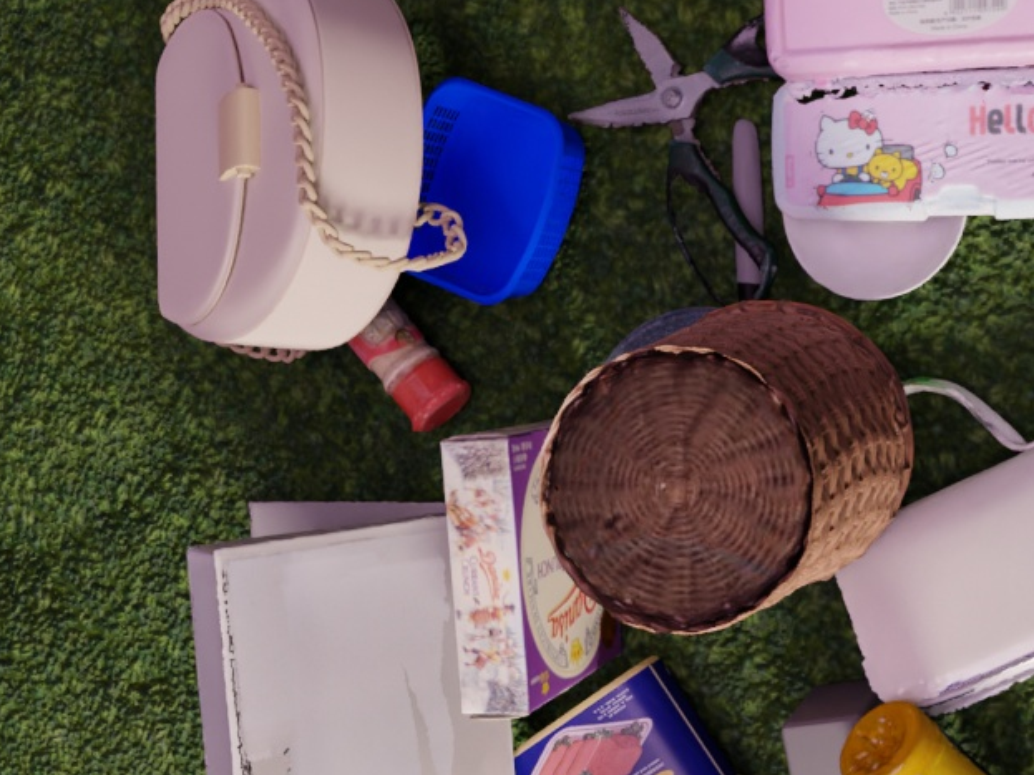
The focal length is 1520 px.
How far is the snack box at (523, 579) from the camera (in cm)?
84.4
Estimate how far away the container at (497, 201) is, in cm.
88.1
